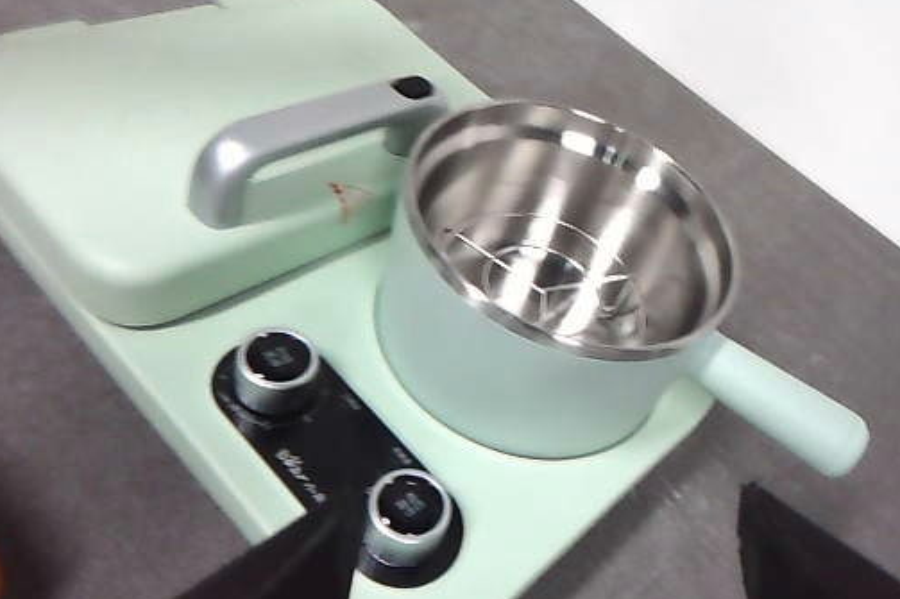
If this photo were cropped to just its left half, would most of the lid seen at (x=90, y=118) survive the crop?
yes
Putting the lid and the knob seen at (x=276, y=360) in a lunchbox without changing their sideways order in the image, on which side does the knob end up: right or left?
right
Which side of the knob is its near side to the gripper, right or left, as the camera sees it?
right
